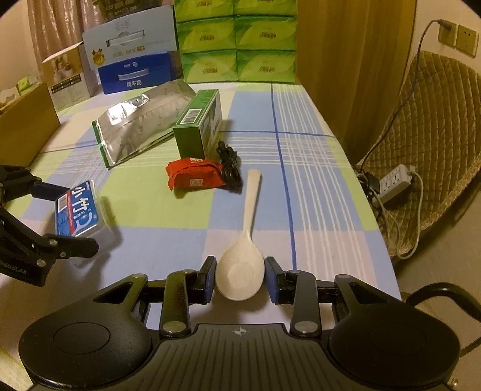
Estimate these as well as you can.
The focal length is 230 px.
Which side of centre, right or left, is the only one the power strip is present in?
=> right
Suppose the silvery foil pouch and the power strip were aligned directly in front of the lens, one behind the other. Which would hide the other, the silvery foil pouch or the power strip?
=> the silvery foil pouch
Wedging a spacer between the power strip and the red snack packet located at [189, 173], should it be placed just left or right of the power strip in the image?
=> left
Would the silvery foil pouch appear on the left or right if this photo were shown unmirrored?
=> left
